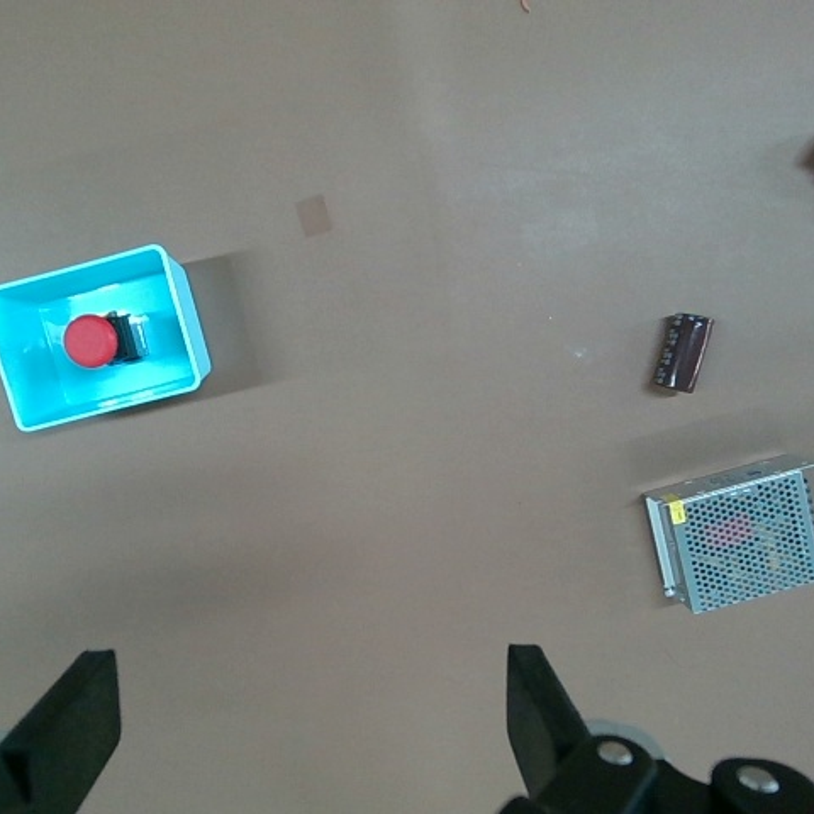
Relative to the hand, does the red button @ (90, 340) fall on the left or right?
left

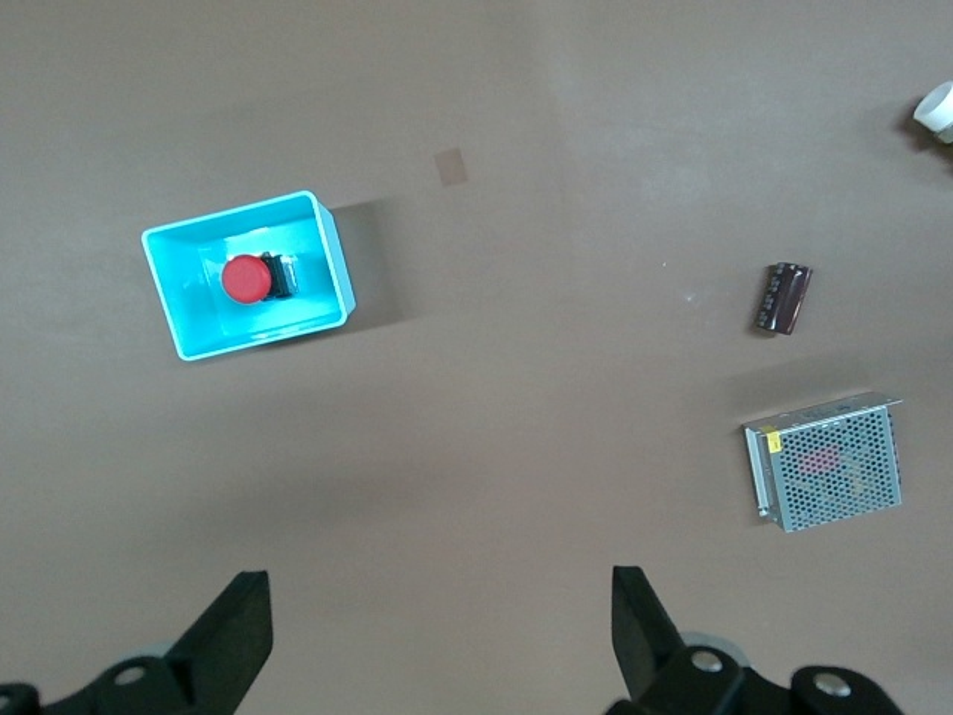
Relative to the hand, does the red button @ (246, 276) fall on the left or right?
left

